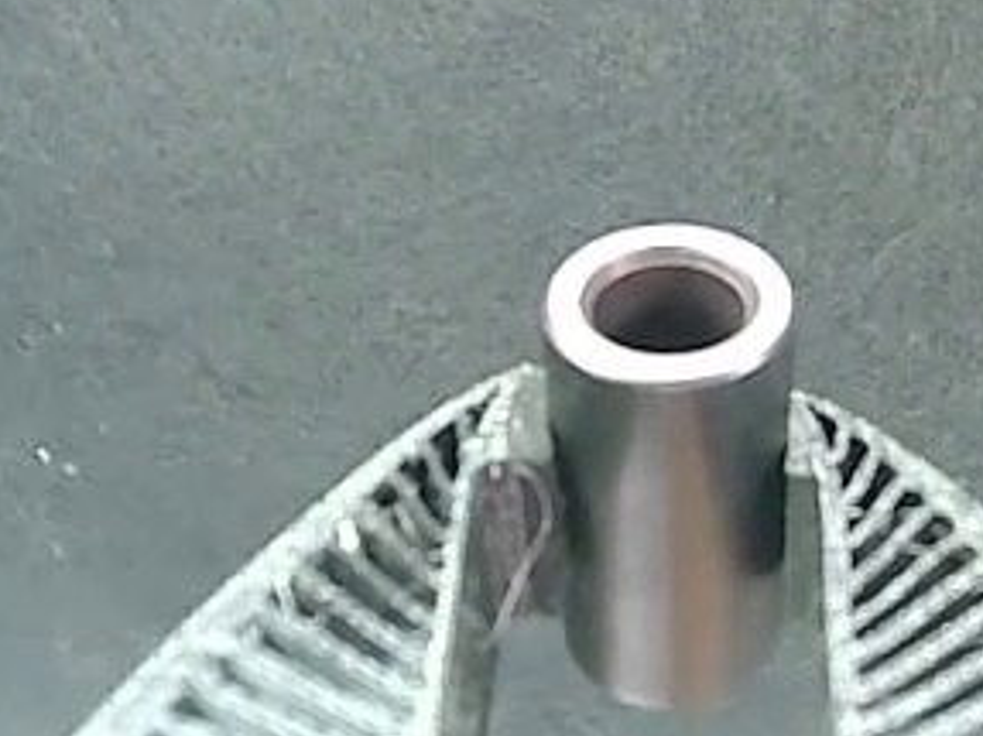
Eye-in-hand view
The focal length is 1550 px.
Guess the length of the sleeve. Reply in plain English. 4.1cm, roughly.
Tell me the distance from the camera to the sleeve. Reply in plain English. The sleeve sits about 12.1cm away.
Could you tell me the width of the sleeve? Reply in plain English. That'd be about 1.8cm.
